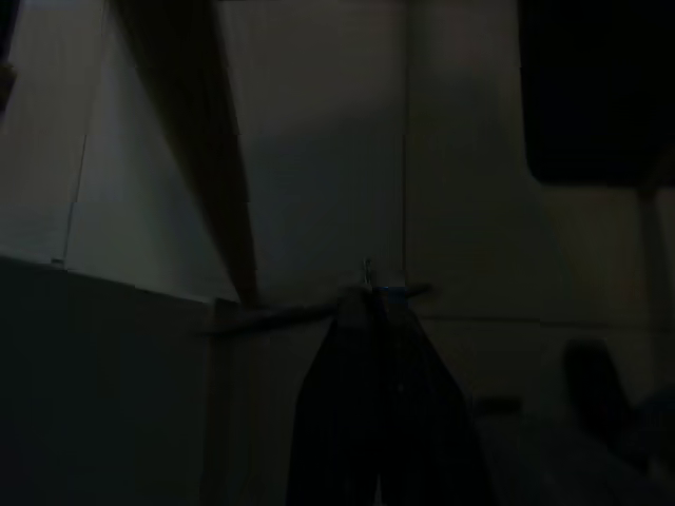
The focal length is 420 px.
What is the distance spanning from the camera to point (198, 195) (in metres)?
0.34

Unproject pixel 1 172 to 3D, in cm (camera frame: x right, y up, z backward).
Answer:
(-66.1, 16.2, -81.8)

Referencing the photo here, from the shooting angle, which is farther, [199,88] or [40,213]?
[40,213]

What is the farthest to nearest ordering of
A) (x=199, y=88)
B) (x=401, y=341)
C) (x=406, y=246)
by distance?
(x=406, y=246), (x=199, y=88), (x=401, y=341)

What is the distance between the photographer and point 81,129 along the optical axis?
2.713ft

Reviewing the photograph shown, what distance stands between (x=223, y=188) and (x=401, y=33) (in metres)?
0.65

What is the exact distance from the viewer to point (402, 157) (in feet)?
2.52

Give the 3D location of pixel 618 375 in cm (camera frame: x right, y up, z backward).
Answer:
(43.5, -18.8, -65.1)

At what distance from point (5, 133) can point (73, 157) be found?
0.515 feet

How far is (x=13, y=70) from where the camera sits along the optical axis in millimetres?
856

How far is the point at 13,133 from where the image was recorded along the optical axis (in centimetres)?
83.2

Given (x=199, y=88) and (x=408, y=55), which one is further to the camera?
(x=408, y=55)

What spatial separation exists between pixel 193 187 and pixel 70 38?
0.81 meters

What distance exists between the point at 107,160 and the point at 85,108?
12.8 centimetres

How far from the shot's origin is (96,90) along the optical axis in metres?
0.84

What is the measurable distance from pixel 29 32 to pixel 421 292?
96.4 cm

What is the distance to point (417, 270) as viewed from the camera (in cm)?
71.6

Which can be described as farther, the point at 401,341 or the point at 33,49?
the point at 33,49

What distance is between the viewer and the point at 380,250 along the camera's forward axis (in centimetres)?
73.0

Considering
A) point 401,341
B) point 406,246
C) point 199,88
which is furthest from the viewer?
point 406,246

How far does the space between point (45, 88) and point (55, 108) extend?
0.05 metres

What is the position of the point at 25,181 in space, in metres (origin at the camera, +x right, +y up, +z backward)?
(-0.608, 0.142, -0.811)

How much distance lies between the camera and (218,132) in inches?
11.18
